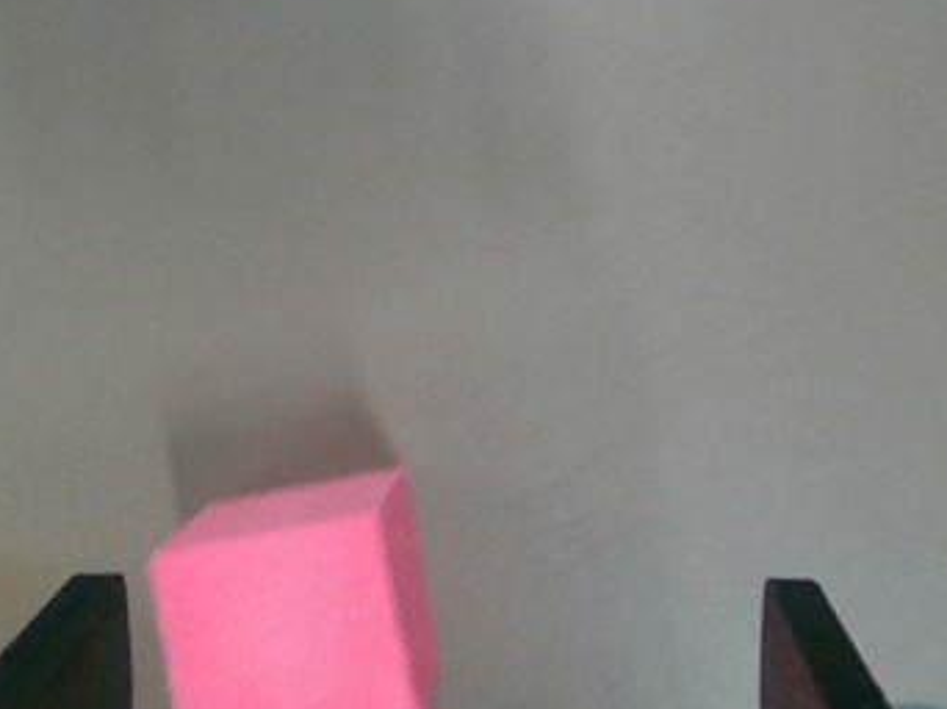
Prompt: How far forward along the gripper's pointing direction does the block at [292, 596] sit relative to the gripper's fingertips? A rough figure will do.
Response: approx. 0.10 m

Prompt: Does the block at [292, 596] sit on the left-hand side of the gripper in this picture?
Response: yes

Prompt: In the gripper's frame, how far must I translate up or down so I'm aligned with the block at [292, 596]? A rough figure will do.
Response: down 0.04 m

